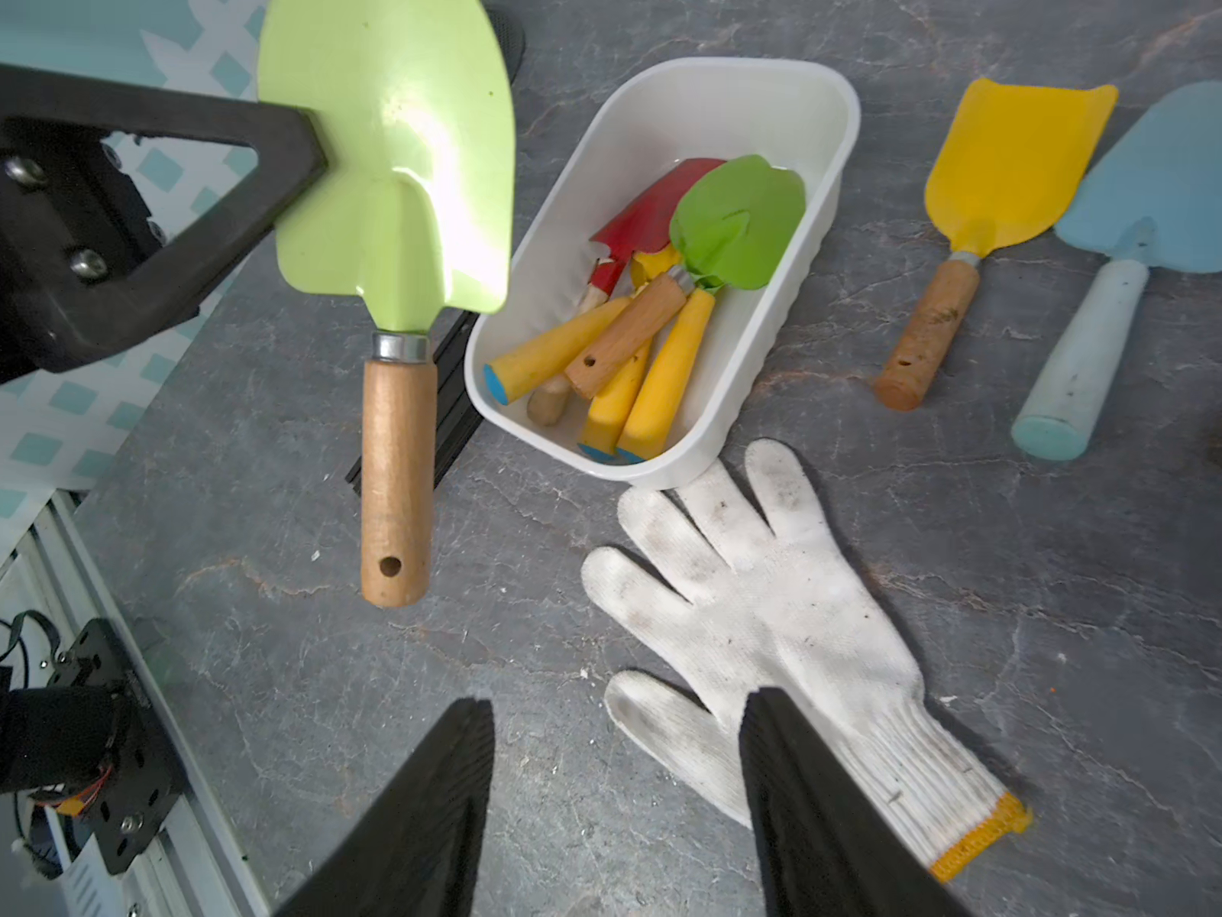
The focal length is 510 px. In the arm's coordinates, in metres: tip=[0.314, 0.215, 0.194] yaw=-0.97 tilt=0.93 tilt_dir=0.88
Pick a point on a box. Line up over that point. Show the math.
Box: pixel (833, 111)
Spot straight below the gripper: (749, 705)
Gap right in the image ≈ 0.081 m
Gap up in the image ≈ 0.281 m
Image right, in the arm's axes = (cos(yaw), sin(yaw)) = (cos(-0.97), sin(-0.97)) = (0.565, -0.825)
Image up, in the arm's axes = (-sin(yaw), cos(yaw)) = (0.825, 0.565)
Move = gap right · image right + gap up · image up = 0.081 · (0.565, -0.825) + 0.281 · (0.825, 0.565) = (0.278, 0.092) m
New position = tip + move = (0.314, 0.215) + (0.278, 0.092) = (0.592, 0.307) m
Distance to move = √(0.278² + 0.092²) = 0.293 m
Already lined up (within 0.02 m)? 0.293 ≥ 0.02, so no
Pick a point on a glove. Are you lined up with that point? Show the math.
Glove: pixel (768, 602)
Spot straight below the gripper: (749, 705)
Gap right in the image ≈ 0.015 m
Gap up in the image ≈ 0.044 m
Image right, in the arm's axes = (cos(yaw), sin(yaw)) = (cos(-0.97), sin(-0.97)) = (0.565, -0.825)
Image up, in the arm's axes = (-sin(yaw), cos(yaw)) = (0.825, 0.565)
Move = gap right · image right + gap up · image up = 0.015 · (0.565, -0.825) + 0.044 · (0.825, 0.565) = (0.045, 0.012) m
New position = tip + move = (0.314, 0.215) + (0.045, 0.012) = (0.359, 0.227) m
Distance to move = √(0.045² + 0.012²) = 0.047 m
Lined up (within 0.02 m)? 0.047 ≥ 0.02, so no
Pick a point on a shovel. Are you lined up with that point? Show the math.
Shovel: pixel (394, 183)
Spot straight below the gripper: (749, 705)
Gap right in the image ≈ -0.067 m
Gap up in the image ≈ 0.138 m
Image right, in the arm's axes = (cos(yaw), sin(yaw)) = (cos(-0.97), sin(-0.97)) = (0.565, -0.825)
Image up, in the arm's axes = (-sin(yaw), cos(yaw)) = (0.825, 0.565)
Move = gap right · image right + gap up · image up = -0.067 · (0.565, -0.825) + 0.138 · (0.825, 0.565) = (0.076, 0.133) m
New position = tip + move = (0.314, 0.215) + (0.076, 0.133) = (0.390, 0.348) m
Distance to move = √(0.076² + 0.133²) = 0.153 m
Lined up (within 0.02 m)? 0.153 ≥ 0.02, so no
